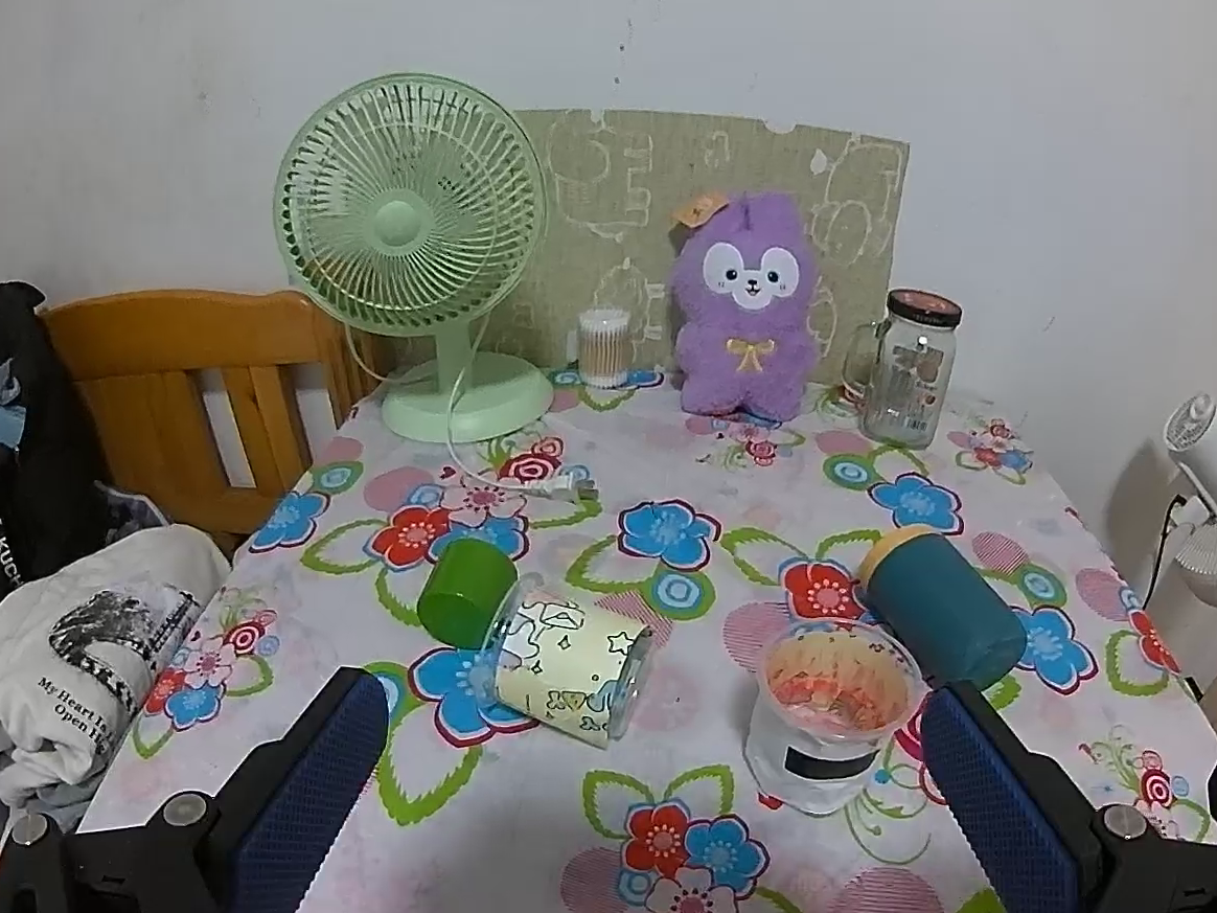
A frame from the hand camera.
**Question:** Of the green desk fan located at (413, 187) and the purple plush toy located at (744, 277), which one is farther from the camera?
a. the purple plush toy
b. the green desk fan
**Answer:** a

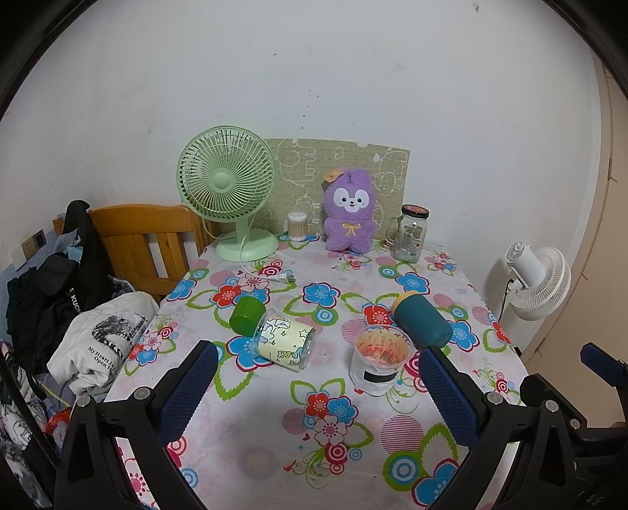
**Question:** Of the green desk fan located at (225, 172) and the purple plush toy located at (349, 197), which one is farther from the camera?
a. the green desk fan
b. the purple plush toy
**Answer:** b

